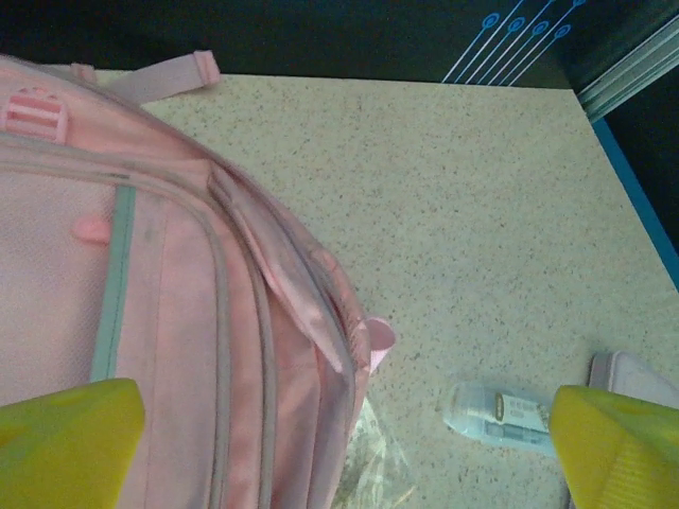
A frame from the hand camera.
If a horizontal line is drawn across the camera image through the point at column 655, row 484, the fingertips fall above it.
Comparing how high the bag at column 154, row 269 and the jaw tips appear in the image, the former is higher.
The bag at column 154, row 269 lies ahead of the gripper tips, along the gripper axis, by 12.2 cm.
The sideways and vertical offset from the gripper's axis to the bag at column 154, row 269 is 10.2 cm left and 3.4 cm down.
